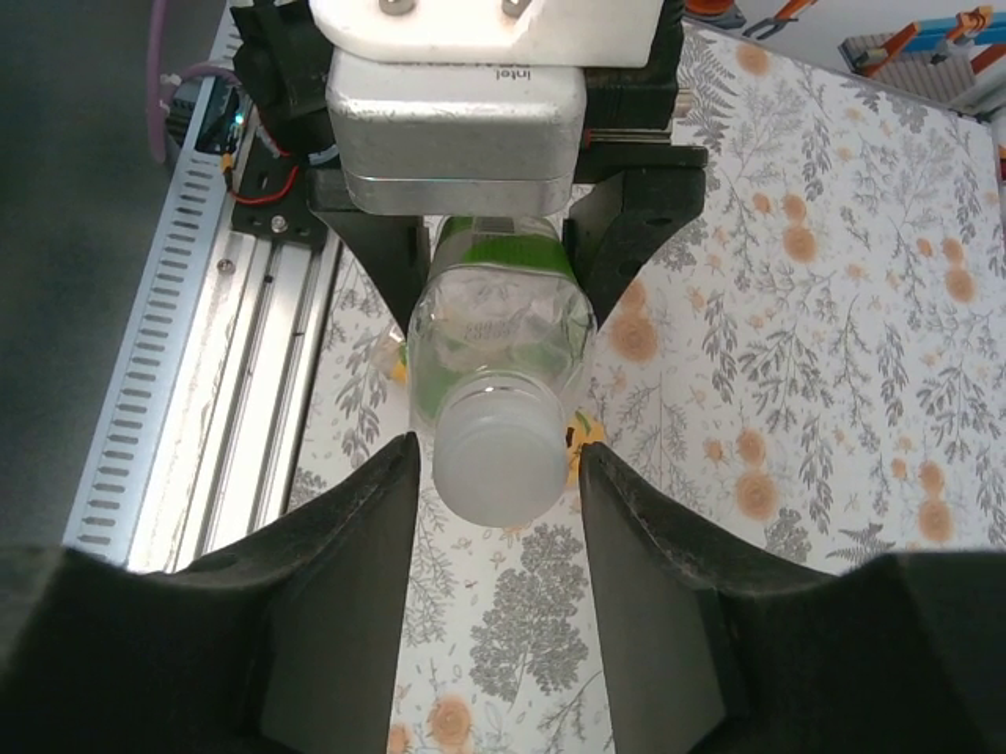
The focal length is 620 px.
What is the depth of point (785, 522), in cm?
53.5
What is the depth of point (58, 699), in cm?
3.6
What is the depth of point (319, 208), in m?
0.156
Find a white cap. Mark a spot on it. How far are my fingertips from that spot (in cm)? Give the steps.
Where the fingertips would meet: at (498, 454), depth ~ 14.9 cm
White cap: at (500, 467), depth ~ 14.5 cm
Forward = object depth - fingertip depth = 14.5 - 14.9 = -0.4 cm
Right of the fingertips ~ 0.0 cm
Down from the fingertips ~ 0.3 cm
Straight-line distance = sqrt(forward**2 + right**2 + down**2) = sqrt((-0.4)**2 + 0.0**2 + 0.3**2) = 0.5 cm
